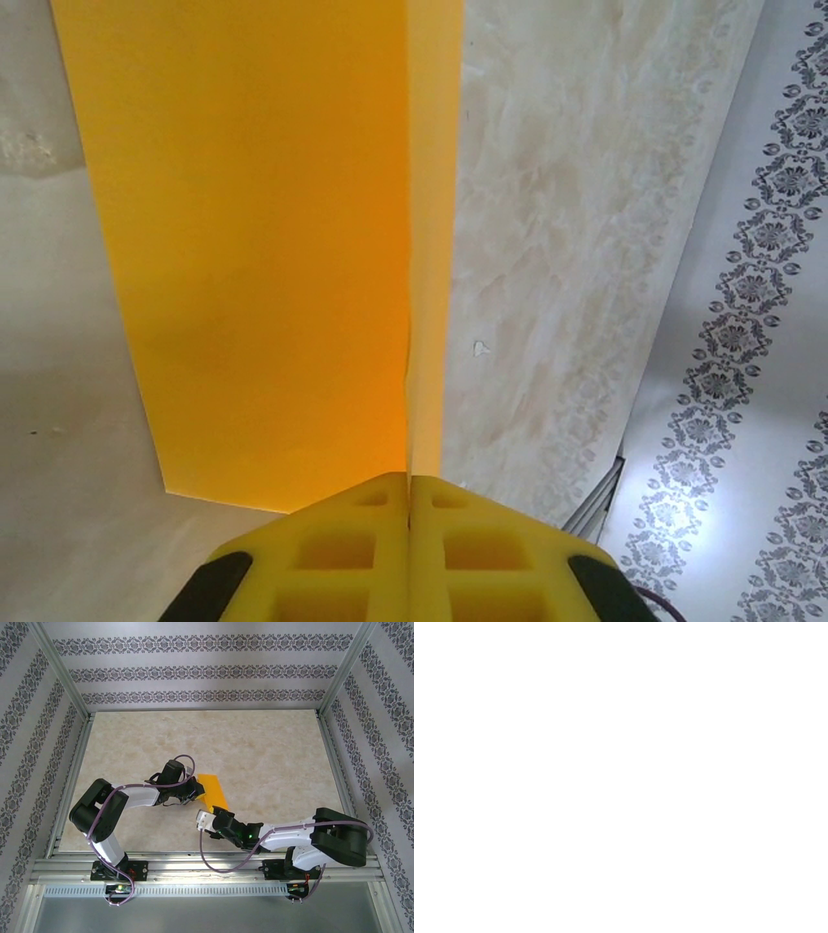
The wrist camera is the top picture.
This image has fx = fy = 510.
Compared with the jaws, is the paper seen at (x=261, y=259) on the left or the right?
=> The answer is left.
